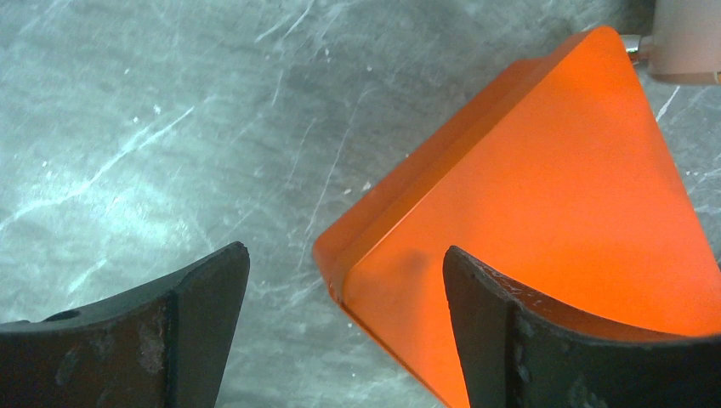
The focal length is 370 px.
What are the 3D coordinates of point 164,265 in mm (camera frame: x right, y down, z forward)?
(-115, 35, 215)

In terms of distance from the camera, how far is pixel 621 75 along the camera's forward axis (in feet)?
0.636

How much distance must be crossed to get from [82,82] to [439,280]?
0.202 metres

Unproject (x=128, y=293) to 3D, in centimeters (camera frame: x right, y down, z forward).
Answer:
(-5.9, 2.2, 9.3)

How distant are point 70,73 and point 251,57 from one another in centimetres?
8.7

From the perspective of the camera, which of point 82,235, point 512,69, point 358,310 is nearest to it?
point 358,310

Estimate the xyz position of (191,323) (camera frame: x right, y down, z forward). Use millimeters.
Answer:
(-45, 32, 99)

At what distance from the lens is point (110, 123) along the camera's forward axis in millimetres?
187

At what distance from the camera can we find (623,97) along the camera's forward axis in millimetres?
197

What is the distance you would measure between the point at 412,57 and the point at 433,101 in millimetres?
30

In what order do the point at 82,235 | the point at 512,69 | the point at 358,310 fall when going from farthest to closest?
the point at 512,69 → the point at 82,235 → the point at 358,310

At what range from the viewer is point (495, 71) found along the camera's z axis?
24.2 centimetres

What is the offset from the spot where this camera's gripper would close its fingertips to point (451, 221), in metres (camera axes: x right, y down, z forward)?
(0.051, -0.010, 0.030)

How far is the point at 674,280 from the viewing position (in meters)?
0.245

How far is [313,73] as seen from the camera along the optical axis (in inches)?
8.24

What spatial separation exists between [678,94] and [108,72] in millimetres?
401

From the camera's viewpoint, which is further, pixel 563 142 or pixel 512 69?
pixel 512 69

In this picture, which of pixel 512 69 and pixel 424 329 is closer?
pixel 424 329

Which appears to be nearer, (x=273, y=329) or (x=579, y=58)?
(x=579, y=58)

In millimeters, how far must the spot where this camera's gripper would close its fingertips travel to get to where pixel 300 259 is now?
96

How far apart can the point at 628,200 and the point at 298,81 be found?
0.205 metres

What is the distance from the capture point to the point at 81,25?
17.3 cm

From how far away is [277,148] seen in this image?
0.215 m

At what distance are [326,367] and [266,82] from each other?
19.9cm

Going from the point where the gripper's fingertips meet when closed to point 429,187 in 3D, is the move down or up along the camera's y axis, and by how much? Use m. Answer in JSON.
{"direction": "up", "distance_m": 0.026}

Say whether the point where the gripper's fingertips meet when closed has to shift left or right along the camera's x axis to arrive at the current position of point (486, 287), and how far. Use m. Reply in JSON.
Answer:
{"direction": "right", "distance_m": 0.041}

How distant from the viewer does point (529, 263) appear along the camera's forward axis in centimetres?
20.1
